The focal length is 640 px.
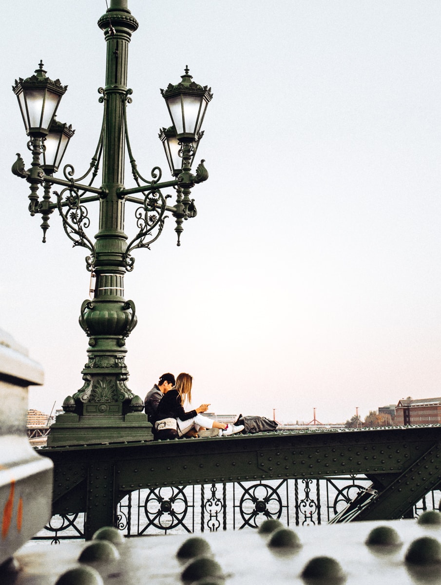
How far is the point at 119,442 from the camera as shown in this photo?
24.3 ft

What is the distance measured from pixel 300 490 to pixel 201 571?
3023 centimetres

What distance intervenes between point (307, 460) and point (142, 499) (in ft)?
47.2

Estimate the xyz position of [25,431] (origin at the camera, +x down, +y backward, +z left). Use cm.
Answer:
(22, -101, 31)

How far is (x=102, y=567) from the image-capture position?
1.09m

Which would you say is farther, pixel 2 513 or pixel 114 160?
pixel 114 160

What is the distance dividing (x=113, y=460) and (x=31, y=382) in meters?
6.59

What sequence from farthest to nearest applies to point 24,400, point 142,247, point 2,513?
point 142,247
point 24,400
point 2,513

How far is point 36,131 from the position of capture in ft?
26.0

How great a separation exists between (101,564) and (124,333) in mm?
7319

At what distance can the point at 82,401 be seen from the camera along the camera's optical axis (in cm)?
788

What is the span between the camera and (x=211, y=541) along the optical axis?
131 cm

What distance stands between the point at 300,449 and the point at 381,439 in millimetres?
1014

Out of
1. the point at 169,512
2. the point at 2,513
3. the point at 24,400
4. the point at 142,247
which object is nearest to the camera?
the point at 2,513

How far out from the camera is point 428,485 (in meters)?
7.59

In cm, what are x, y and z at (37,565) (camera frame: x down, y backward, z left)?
(45, -104, 30)

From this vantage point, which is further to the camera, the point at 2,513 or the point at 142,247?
the point at 142,247

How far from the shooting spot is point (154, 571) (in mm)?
1061

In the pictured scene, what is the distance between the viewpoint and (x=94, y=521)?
725cm

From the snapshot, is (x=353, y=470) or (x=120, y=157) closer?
(x=353, y=470)

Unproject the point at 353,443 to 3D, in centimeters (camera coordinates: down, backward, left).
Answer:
(180, -757, -158)

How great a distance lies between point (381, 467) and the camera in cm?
764

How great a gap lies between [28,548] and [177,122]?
7.14 m
